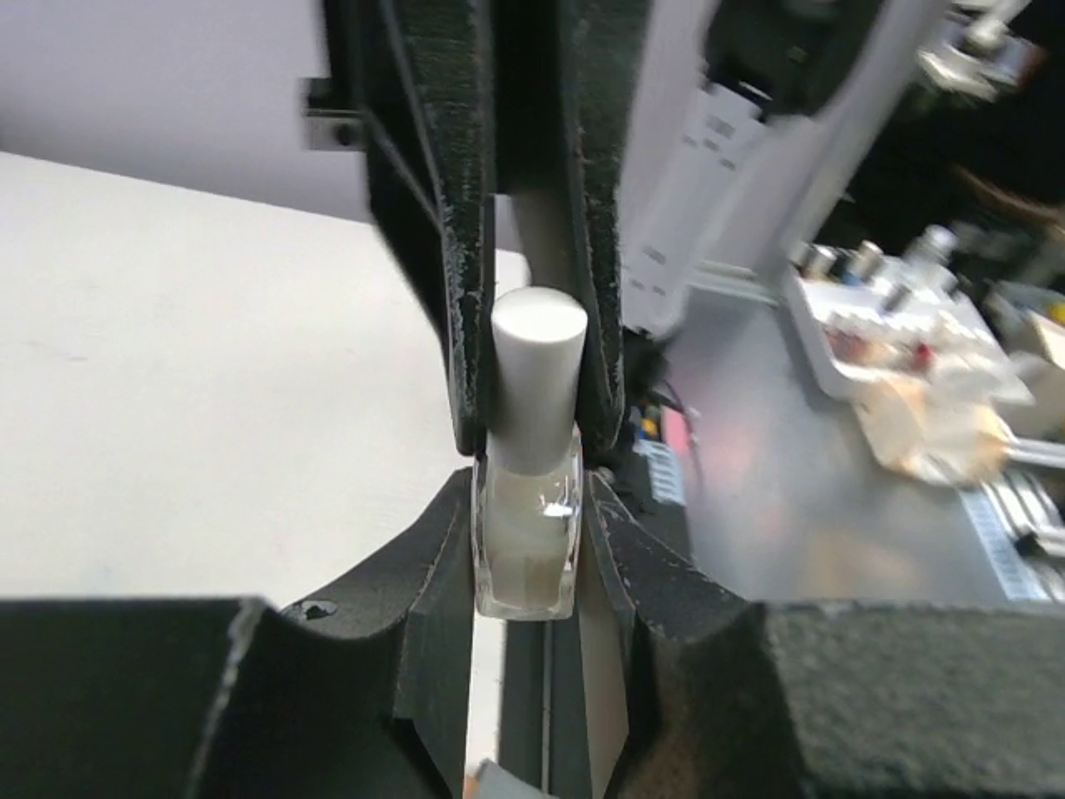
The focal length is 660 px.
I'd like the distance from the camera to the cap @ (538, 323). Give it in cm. 10.3
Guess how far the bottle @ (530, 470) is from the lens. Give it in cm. 11.8
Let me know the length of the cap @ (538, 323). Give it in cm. 3.3
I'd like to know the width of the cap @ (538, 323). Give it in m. 0.013
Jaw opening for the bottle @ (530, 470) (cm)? 1.8
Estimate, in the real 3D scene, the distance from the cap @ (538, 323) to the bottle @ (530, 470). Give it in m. 0.029
